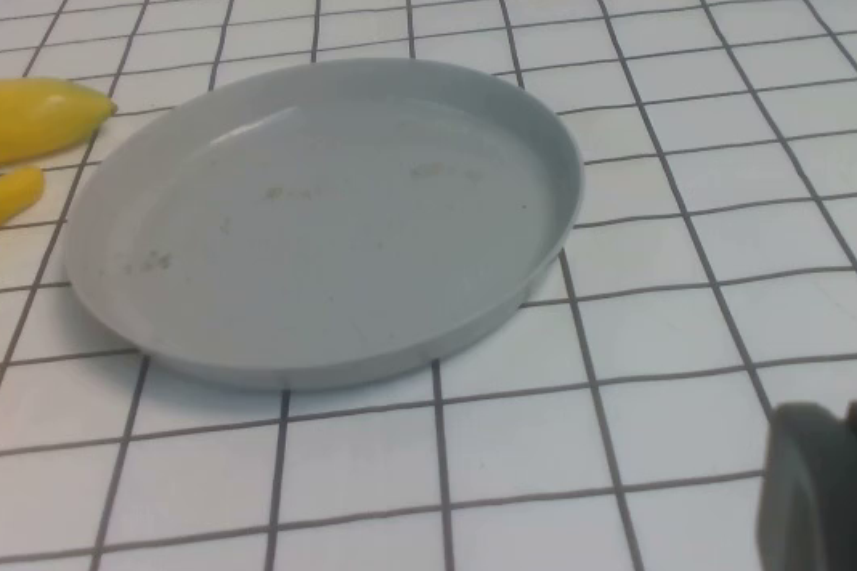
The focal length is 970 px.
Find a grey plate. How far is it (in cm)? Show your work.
Pixel: (328, 225)
Opposite edges: (67, 262), (582, 188)
Span in pixels = sqrt((582 - 67)^2 + (262 - 188)^2) = 520 px
Physical span ≈ 18.3 cm
Depth = focal length * physical span / span in pixels = 970 * 18.3 / 520 = 34.1 cm
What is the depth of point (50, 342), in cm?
33.5
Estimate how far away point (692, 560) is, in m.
0.25
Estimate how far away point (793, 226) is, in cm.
35.3
